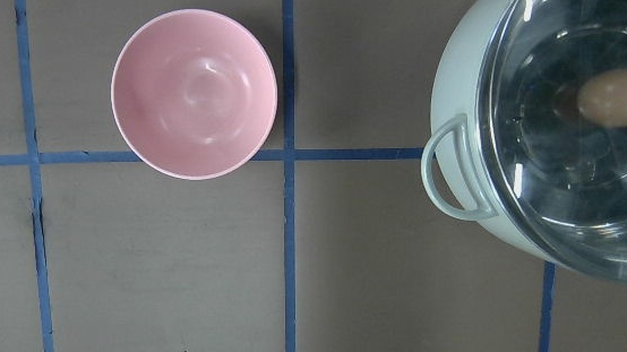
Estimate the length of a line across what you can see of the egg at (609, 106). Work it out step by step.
Actual size: about 4.2 cm
Edge pixels: (609, 71), (609, 127)
Apparent size = 127 - 71 = 56 px
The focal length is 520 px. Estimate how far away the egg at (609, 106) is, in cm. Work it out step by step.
Distance from the camera = focal length * actual size / apparent size = 520 * 4.2 / 56 = 39.0 cm
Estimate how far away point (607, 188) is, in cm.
41.6
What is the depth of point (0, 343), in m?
0.522
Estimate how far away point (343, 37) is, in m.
0.459
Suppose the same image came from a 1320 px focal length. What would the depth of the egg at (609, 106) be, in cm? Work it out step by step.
Distance from the camera = focal length * actual size / apparent size = 1320 * 4.2 / 56 = 99.0 cm
